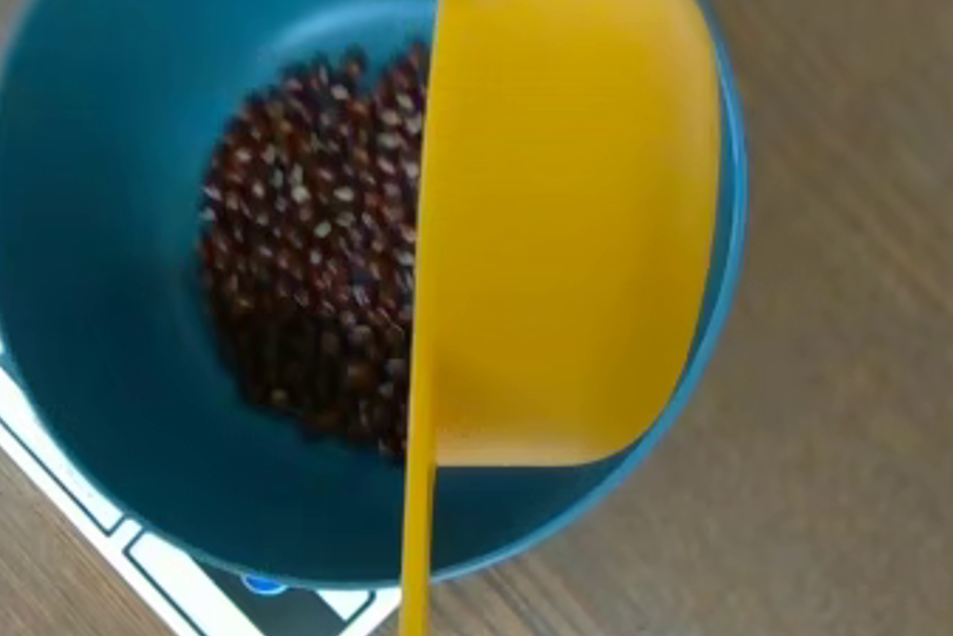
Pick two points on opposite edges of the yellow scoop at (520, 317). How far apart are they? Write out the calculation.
Real size ≈ 3.0 cm
Opposite edges: (415, 310), (694, 329)
Apparent size = √((694 − 415)² + (329 − 310)²) = 280 px
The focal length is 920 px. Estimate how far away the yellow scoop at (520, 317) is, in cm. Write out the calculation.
Distance = focal length × real size / apparent size = 920 × 3.0 / 280 = 9.9 cm
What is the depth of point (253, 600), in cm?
28.8
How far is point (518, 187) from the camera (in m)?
0.091
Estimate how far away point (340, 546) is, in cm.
21.3
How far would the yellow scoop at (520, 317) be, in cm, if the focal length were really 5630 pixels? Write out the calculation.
Distance = focal length × real size / apparent size = 5630 × 3.0 / 280 = 60.3 cm
